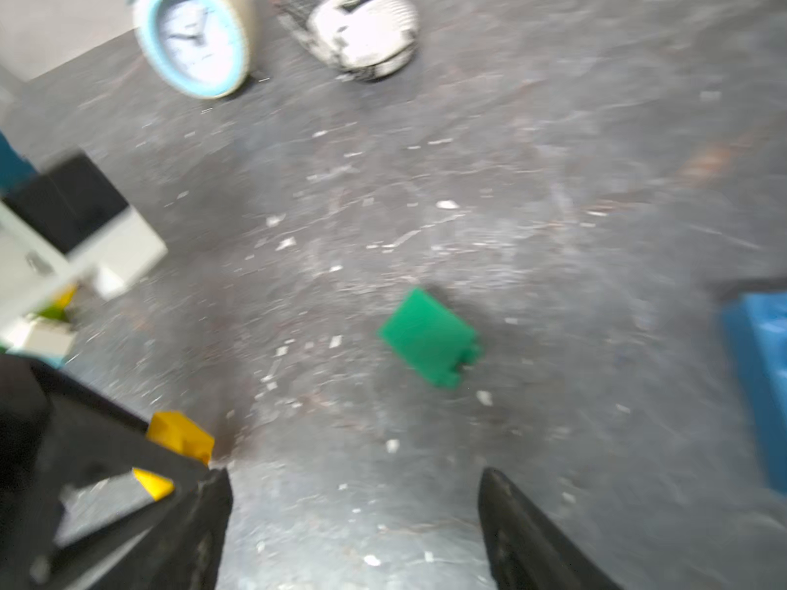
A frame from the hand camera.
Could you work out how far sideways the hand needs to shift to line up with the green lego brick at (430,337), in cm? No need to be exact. right by 3
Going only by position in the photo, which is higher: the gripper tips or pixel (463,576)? the gripper tips
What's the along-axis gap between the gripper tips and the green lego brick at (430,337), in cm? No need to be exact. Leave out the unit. 8
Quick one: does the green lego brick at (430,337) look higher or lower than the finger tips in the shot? higher
